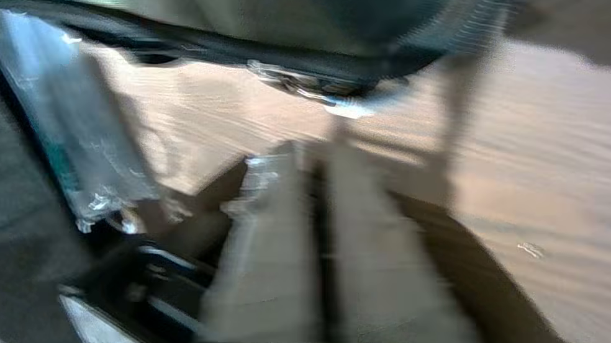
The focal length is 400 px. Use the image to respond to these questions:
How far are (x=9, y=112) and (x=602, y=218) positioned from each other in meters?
0.724

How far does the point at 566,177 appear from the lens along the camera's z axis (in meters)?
0.326

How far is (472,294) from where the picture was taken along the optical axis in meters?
0.447

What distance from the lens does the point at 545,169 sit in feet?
1.088

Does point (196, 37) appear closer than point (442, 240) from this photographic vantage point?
Yes

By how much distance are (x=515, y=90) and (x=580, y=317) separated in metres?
0.244

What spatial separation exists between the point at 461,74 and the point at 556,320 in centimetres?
27.6

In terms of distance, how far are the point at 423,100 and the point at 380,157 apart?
76 mm

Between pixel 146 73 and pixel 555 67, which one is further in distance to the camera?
pixel 146 73

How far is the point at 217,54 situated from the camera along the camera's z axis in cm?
18.7

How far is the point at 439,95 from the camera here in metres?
0.339

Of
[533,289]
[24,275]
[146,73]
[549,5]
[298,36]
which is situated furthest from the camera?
[24,275]

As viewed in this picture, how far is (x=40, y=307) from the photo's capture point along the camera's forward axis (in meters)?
0.669

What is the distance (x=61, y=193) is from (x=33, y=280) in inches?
6.19

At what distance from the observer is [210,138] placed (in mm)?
528

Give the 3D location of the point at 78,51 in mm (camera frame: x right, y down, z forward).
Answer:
(-315, -168, 537)

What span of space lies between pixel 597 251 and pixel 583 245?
0.035 ft

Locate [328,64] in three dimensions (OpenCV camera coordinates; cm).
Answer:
(0.9, -4.3, 16.2)

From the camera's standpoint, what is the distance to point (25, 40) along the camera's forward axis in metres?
0.506

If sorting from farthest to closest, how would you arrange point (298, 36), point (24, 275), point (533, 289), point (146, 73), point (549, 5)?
point (24, 275) > point (146, 73) > point (533, 289) > point (549, 5) > point (298, 36)

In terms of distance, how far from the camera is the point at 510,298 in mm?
424

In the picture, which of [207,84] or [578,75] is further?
[207,84]

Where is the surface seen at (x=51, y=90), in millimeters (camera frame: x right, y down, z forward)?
(-366, -116, 552)
